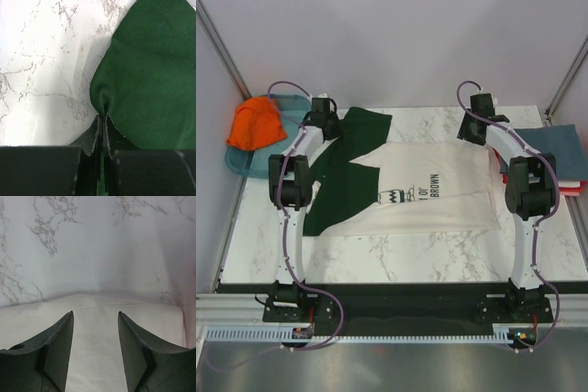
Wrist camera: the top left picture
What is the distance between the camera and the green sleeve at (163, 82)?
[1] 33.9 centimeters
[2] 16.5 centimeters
2
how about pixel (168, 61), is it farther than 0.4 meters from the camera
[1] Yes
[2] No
2
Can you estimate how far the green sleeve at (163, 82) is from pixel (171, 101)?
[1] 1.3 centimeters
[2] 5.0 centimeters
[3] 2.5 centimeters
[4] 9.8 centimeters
3
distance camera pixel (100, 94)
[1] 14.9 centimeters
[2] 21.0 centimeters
1
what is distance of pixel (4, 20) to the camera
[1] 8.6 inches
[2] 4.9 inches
2
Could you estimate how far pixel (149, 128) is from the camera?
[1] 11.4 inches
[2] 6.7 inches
2
